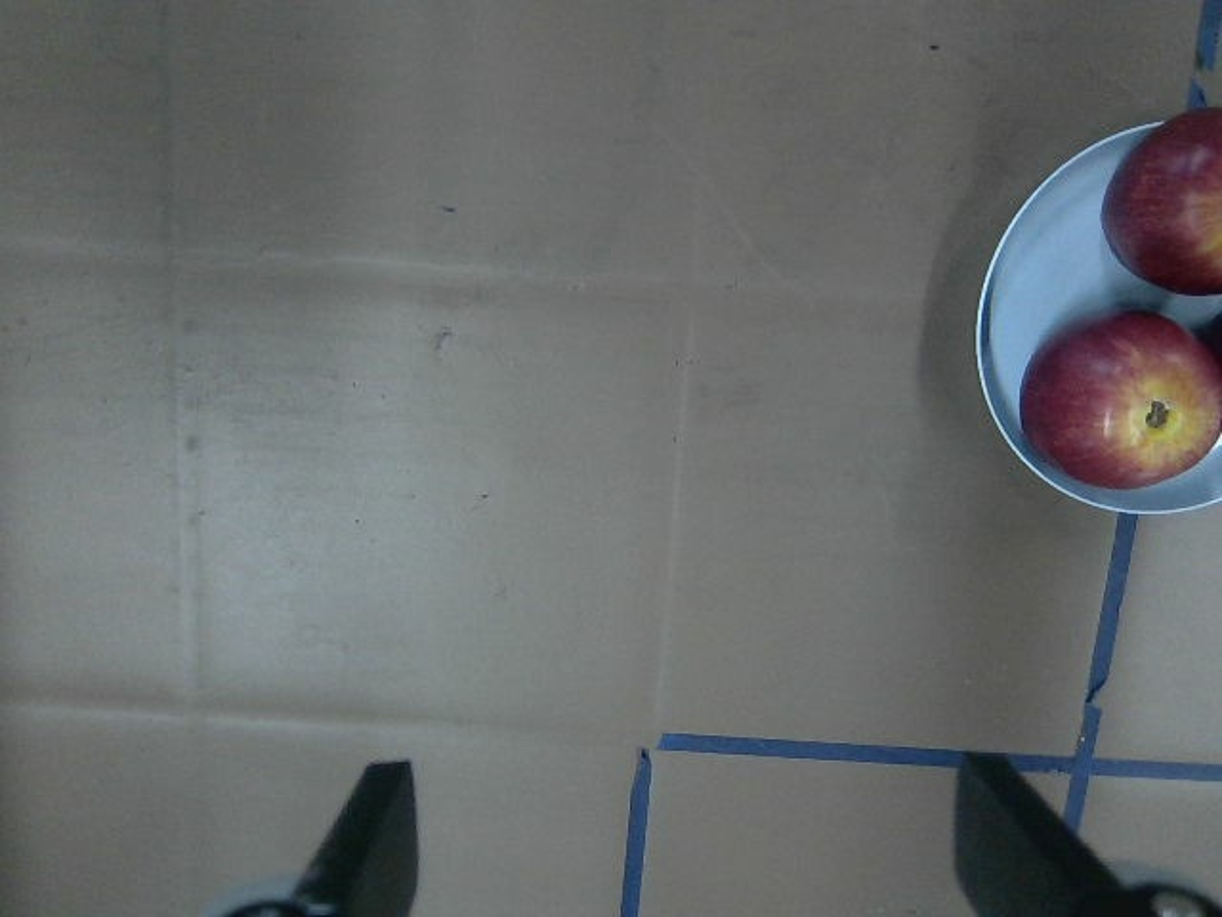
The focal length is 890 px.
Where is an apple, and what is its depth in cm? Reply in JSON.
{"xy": [1121, 392], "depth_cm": 37.4}
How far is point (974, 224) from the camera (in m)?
0.428
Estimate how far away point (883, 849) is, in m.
0.492
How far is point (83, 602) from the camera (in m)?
0.463
